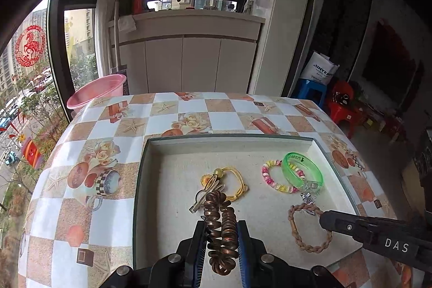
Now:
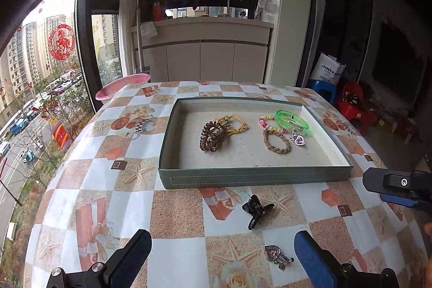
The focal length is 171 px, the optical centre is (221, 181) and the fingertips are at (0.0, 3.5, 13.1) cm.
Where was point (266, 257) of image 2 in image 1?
out of view
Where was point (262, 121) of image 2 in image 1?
[266, 174]
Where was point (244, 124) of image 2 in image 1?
[243, 184]
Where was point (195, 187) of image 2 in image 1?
out of view
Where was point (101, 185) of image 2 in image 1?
[72, 287]
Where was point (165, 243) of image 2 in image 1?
out of view
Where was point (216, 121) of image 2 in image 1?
[203, 183]
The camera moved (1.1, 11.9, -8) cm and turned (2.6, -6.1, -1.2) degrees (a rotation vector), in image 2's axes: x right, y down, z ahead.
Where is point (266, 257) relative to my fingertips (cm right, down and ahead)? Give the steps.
Match in image 1: out of view, so can't triangulate
Estimated depth: about 16.2 cm
Right of the camera: about 4.6 cm
Down from the camera: about 7.9 cm
Offset = (right, down, depth) - fingertips = (4.6, 7.9, 16.2) - (0.0, 3.5, 13.1) = (4.6, 4.4, 3.1) cm
Between the fingers? no
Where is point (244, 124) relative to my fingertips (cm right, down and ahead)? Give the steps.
Match in image 1: (243, 184)
Lens distortion: small
Without the rotation = (243, 184) rotated by (-2.6, 6.1, 1.2) degrees = (262, 193)
Shift in y = 193 - 124 = 69 px
Pixels from centre = 193 - 181 = 12 px
Depth = (focal length * move down - pixels from centre * move ahead) / shift = (171 * 11.9 - 12 * (-8)) / 69 = (2034.9 - (-96)) / 69 = 2130.9 / 69 = 30.9 cm
Right of the camera: about 4.2 cm
Down from the camera: about -10.9 cm
Offset = (right, down, depth) - fingertips = (4.2, -10.9, 30.9) - (0.0, 3.5, 13.1) = (4.2, -14.4, 17.8) cm
Between the fingers? no
